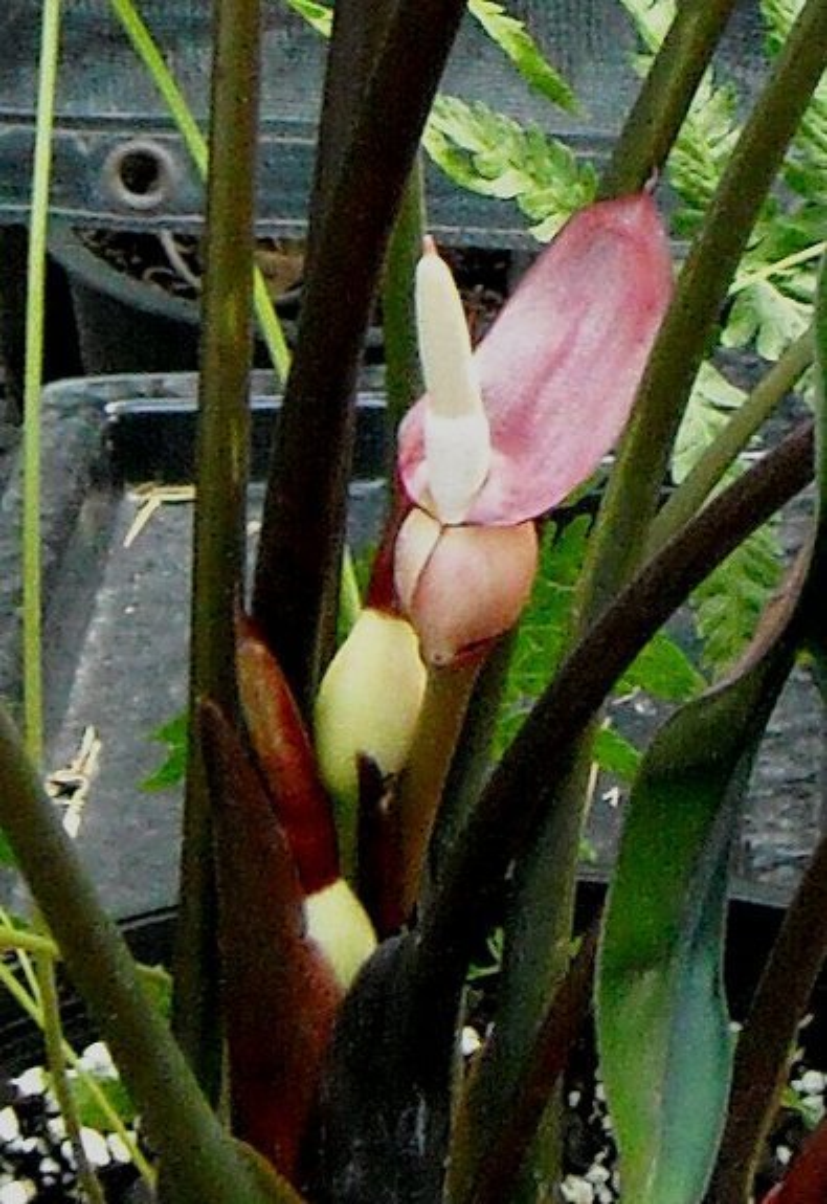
**Question:** Determine the physical width of the pink petal-like bract at (564, 361). Roughly is fine. Tell me briefly.
**Answer:** About 3 cm.

**Question:** Okay, and how long is the pink petal-like bract at (564, 361)? Roughly is fine. Tell me briefly.
**Answer:** Somewhere around 8 cm.

**Question:** What's farther from the viewpoint: the white spadix or the green stem at (32, 537)? Tell me briefly.
**Answer:** The green stem sits farther back.

